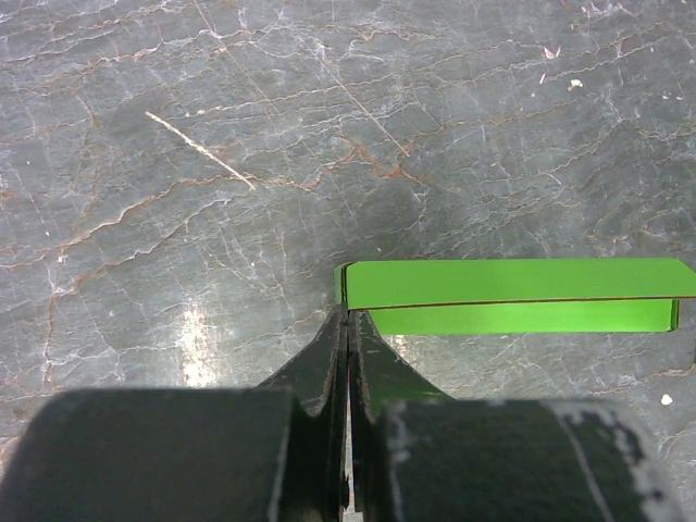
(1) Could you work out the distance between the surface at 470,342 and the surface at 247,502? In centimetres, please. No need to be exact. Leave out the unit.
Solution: 23
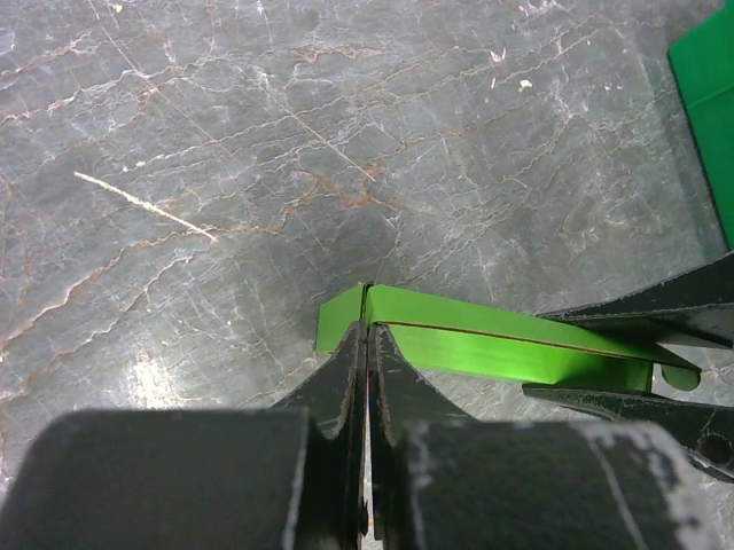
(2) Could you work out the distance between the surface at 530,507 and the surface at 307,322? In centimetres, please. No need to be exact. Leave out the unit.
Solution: 20
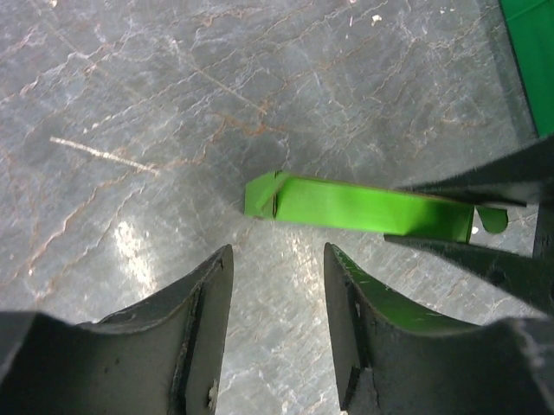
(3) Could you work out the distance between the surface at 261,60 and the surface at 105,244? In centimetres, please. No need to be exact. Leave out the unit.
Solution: 17
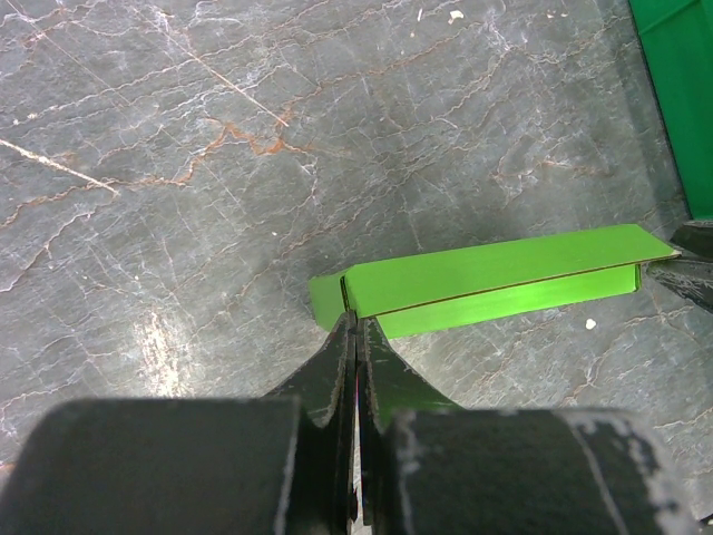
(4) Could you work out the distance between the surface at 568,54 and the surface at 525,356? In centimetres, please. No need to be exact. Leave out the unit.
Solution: 19
